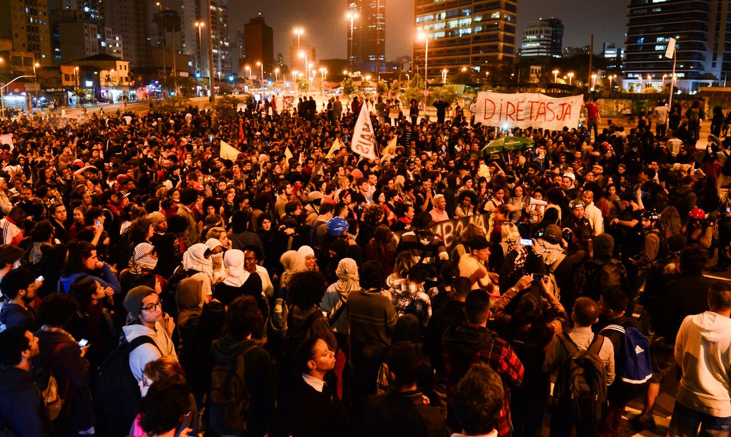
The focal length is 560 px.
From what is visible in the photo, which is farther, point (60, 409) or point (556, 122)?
point (556, 122)

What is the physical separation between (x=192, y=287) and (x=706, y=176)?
9988 millimetres

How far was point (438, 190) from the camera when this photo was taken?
1141cm

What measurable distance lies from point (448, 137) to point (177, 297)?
15.8 m

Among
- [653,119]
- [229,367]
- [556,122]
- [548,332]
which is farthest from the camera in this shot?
[653,119]

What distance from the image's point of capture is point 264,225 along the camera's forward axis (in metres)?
7.44

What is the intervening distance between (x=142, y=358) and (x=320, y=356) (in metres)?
1.22

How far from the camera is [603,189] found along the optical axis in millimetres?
9117

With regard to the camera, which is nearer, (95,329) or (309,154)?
(95,329)

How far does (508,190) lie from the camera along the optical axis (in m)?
9.77

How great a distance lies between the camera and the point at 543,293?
518cm

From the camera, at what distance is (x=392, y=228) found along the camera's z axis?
794 centimetres

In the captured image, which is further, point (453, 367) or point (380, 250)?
point (380, 250)

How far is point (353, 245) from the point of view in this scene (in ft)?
20.6

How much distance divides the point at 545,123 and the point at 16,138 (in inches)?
709

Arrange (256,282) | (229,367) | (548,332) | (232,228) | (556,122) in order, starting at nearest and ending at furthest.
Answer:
(229,367)
(548,332)
(256,282)
(232,228)
(556,122)

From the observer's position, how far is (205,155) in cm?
1549

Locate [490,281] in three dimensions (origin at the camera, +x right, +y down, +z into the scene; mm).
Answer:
(1196, 605, 5375)

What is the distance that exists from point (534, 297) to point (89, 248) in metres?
4.05

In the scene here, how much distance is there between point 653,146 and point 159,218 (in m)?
13.8

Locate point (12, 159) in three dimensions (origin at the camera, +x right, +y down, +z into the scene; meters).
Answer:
(-8.66, -1.45, 13.83)

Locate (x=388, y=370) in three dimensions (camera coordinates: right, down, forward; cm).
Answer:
(14, 92, 341)

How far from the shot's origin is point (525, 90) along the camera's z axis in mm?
44375
